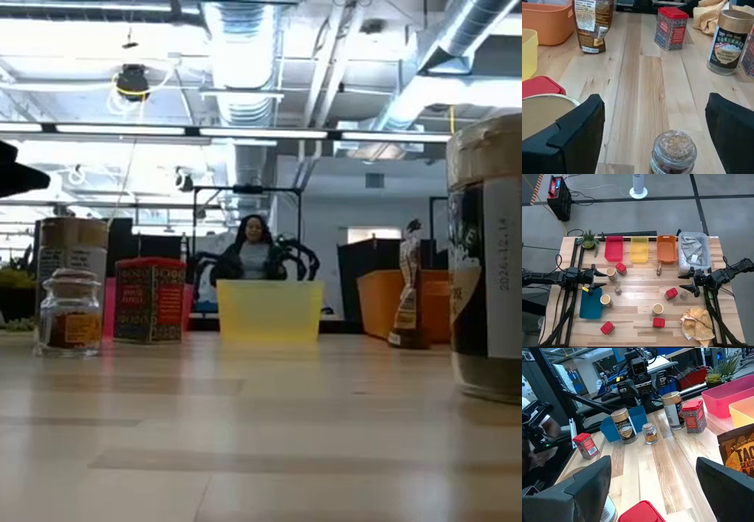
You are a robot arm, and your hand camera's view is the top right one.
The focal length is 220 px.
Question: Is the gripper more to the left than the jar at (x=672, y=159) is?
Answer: yes

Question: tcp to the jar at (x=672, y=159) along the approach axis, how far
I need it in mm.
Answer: About 56 millimetres.

